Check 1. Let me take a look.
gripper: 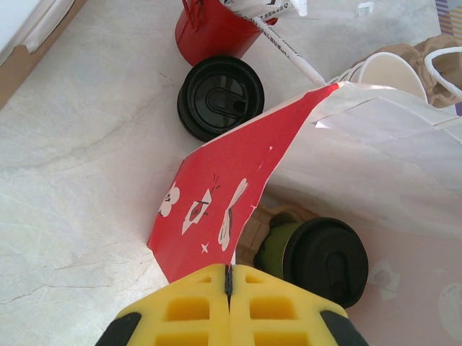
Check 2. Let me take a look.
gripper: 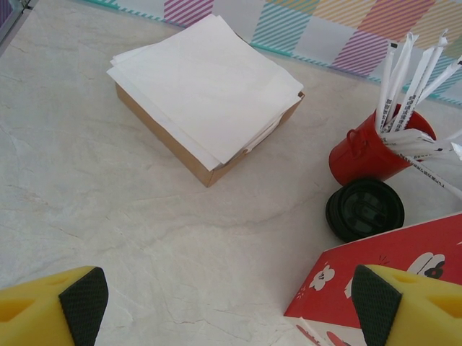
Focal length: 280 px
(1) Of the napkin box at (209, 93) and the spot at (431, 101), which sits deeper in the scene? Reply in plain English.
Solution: I'd go with the spot at (431, 101).
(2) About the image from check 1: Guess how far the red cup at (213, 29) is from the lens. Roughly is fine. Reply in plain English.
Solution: 11in.
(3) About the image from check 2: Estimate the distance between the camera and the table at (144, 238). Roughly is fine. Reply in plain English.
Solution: 14in or so.
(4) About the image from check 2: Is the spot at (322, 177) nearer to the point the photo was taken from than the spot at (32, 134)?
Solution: no
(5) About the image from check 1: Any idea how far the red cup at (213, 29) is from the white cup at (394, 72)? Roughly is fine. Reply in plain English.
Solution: Approximately 7in.
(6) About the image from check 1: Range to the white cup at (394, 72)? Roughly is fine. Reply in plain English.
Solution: Looks like 10in.
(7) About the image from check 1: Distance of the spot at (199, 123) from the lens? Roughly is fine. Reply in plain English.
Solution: Looks like 12in.
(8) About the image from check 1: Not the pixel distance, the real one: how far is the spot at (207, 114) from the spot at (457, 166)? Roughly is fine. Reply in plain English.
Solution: Around 9in.
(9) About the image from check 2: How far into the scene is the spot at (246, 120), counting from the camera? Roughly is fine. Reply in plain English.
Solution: Around 16in.
